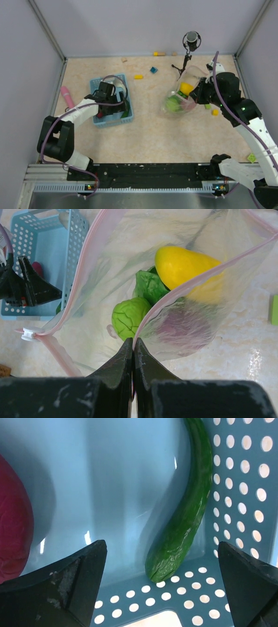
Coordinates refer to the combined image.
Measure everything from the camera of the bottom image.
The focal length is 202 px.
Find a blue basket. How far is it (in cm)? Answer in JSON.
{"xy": [114, 479], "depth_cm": 16.1}
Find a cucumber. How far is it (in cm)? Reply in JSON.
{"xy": [193, 493], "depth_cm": 16.5}
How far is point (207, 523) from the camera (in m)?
0.198
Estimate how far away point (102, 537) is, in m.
0.177
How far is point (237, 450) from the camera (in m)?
0.134
